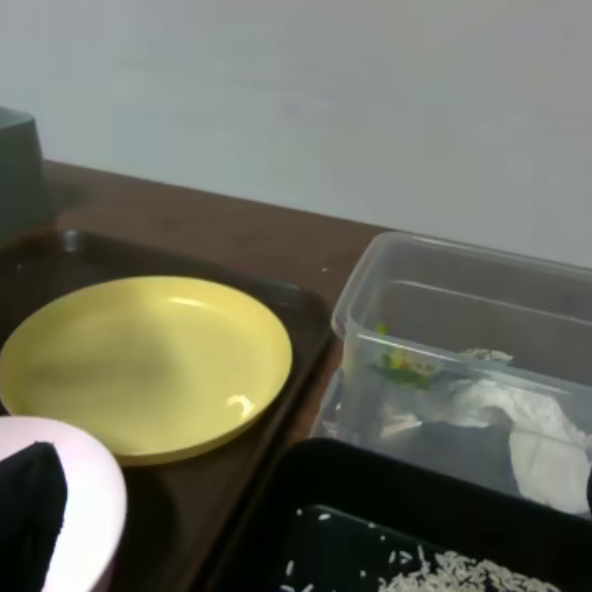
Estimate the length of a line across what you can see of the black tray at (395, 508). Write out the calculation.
Actual span: about 14.8 cm
Opposite edges: (249, 515), (568, 515)
Apparent span = 568 - 249 = 319 px
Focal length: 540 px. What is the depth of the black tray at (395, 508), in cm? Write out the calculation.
Distance = focal length * actual span / apparent span = 540 * 14.8 / 319 = 25.1 cm
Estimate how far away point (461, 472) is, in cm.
26.6
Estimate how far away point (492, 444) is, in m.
0.257
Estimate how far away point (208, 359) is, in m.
0.375
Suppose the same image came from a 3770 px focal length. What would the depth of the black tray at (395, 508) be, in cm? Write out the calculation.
Distance = focal length * actual span / apparent span = 3770 * 14.8 / 319 = 174.9 cm
